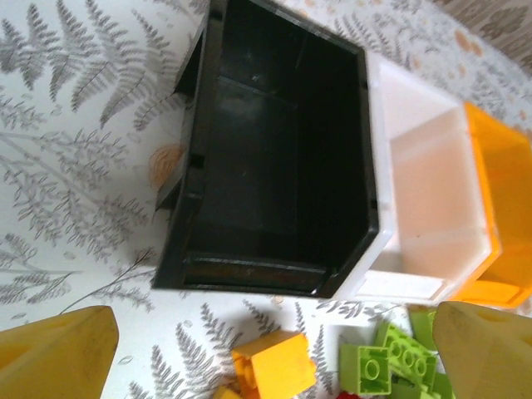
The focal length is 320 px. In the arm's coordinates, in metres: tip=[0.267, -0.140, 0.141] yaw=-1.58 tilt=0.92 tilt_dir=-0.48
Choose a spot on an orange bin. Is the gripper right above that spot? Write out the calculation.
Orange bin: at (488, 288)
Going straight down, the gripper lands at: (169, 316)
Offset right in the picture ≈ 0.285 m
Offset up in the picture ≈ 0.018 m
Picture right, in the arm's axes = (cos(yaw), sin(yaw)) = (cos(-1.58), sin(-1.58)) = (-0.009, -1.000)
Picture up, in the arm's axes = (-sin(yaw), cos(yaw)) = (1.000, -0.009)
Move = offset right × picture right + offset up × picture up = 0.285 × (-0.009, -1.000) + 0.018 × (1.000, -0.009) = (0.015, -0.285) m
Goal = tip + move = (0.267, -0.140) + (0.015, -0.285) = (0.282, -0.425) m
Distance to move = √(0.015² + (-0.285)²) = 0.285 m
Lined up (within 0.02 m)? 0.285 ≥ 0.02, so no
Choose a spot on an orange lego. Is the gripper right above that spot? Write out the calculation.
Orange lego: at (274, 366)
Going straight down, the gripper lands at: (169, 316)
Offset right in the picture ≈ 0.056 m
Offset up in the picture ≈ -0.028 m
Picture right, in the arm's axes = (cos(yaw), sin(yaw)) = (cos(-1.58), sin(-1.58)) = (-0.009, -1.000)
Picture up, in the arm's axes = (-sin(yaw), cos(yaw)) = (1.000, -0.009)
Move = offset right × picture right + offset up × picture up = 0.056 × (-0.009, -1.000) + (-0.028) × (1.000, -0.009) = (-0.029, -0.056) m
Goal = tip + move = (0.267, -0.140) + (-0.029, -0.056) = (0.238, -0.196) m
Distance to move = √((-0.029)² + (-0.056)²) = 0.063 m
Lined up (within 0.02 m)? 0.063 ≥ 0.02, so no
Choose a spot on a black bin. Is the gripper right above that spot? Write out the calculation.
Black bin: at (270, 194)
Going straight down, the gripper lands at: (169, 316)
Offset right in the picture ≈ 0.070 m
Offset up in the picture ≈ 0.089 m
Picture right, in the arm's axes = (cos(yaw), sin(yaw)) = (cos(-1.58), sin(-1.58)) = (-0.009, -1.000)
Picture up, in the arm's axes = (-sin(yaw), cos(yaw)) = (1.000, -0.009)
Move = offset right × picture right + offset up × picture up = 0.070 × (-0.009, -1.000) + 0.089 × (1.000, -0.009) = (0.088, -0.071) m
Goal = tip + move = (0.267, -0.140) + (0.088, -0.071) = (0.355, -0.211) m
Distance to move = √(0.088² + (-0.071)²) = 0.113 m
Lined up (within 0.02 m)? 0.113 ≥ 0.02, so no
